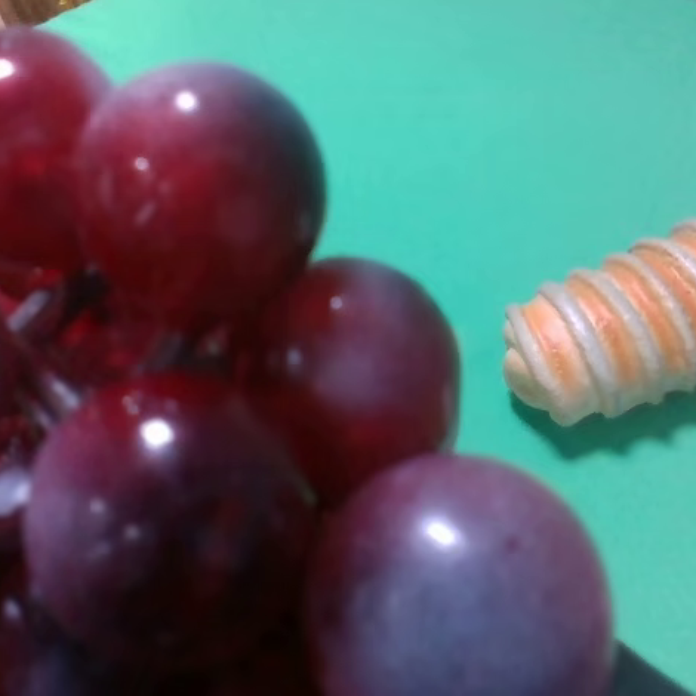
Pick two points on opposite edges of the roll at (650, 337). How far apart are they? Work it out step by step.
Real size ~ 5.5 cm
Edges: (613, 254), (674, 391)
Size in the image = sqrt((674 - 613)**2 + (391 - 254)**2) = 150 px
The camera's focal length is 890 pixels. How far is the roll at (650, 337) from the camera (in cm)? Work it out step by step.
Distance from the camera = focal length * real size / size in the image = 890 * 5.5 / 150 = 32.6 cm
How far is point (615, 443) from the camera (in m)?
0.334
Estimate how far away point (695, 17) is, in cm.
48.4
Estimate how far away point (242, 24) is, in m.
0.576
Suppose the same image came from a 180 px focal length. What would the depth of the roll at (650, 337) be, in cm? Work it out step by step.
Distance from the camera = focal length * real size / size in the image = 180 * 5.5 / 150 = 6.6 cm
